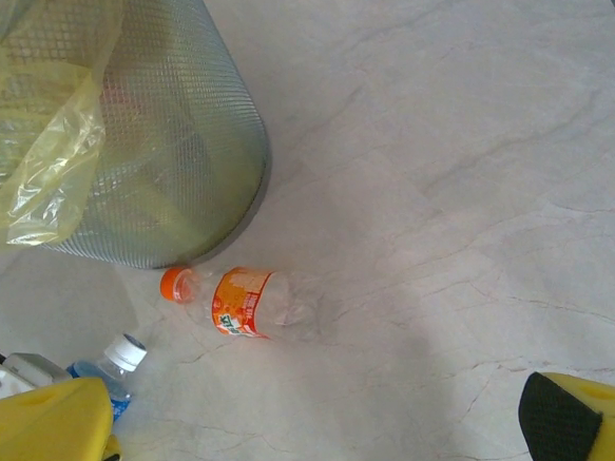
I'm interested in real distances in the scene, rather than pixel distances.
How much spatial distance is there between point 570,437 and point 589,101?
0.377m

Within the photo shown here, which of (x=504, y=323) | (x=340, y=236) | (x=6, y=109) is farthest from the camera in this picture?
(x=340, y=236)

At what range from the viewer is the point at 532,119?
1.206ft

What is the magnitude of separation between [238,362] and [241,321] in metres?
0.067

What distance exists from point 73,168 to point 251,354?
23.3 cm

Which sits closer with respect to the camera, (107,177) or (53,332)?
(107,177)

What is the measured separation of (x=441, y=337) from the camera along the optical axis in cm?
33.5

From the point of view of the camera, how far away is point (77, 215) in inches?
7.90

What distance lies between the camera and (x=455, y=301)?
0.340 meters

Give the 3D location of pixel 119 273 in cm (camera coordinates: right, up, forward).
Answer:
(-19.2, -4.4, 42.1)

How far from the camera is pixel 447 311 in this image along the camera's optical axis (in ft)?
1.113

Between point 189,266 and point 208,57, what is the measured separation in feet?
0.646

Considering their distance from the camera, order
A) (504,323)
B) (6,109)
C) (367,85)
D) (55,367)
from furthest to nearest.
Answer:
(367,85)
(504,323)
(55,367)
(6,109)

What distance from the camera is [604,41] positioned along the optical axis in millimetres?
372

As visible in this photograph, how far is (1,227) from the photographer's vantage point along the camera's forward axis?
18.1cm

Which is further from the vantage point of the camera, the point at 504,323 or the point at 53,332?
the point at 53,332

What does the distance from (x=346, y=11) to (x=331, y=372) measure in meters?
0.369

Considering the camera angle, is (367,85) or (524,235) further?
(367,85)

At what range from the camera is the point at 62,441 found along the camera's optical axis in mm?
76

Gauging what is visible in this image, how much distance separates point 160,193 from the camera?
10.66 inches

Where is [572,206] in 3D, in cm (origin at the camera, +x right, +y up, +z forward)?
(21.9, 2.0, 34.0)

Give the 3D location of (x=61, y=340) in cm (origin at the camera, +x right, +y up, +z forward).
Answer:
(-25.0, -11.2, 41.6)

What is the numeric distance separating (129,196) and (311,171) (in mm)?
193
